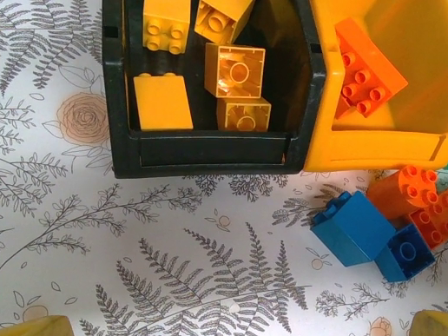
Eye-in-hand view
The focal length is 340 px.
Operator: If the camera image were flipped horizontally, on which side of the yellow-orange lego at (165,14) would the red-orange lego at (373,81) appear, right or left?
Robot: left
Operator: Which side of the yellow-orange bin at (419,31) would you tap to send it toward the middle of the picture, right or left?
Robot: right
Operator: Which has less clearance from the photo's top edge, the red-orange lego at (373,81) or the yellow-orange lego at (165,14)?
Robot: the yellow-orange lego
